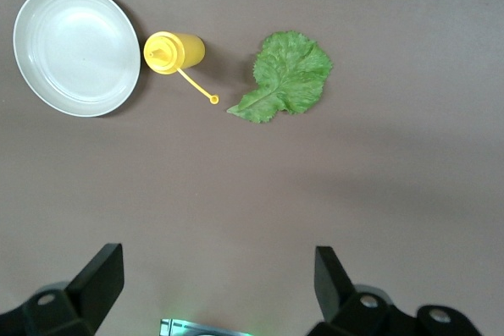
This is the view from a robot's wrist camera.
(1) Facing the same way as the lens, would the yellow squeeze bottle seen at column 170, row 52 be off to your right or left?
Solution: left
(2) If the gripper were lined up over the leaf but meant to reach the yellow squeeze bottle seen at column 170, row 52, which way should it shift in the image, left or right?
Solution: left
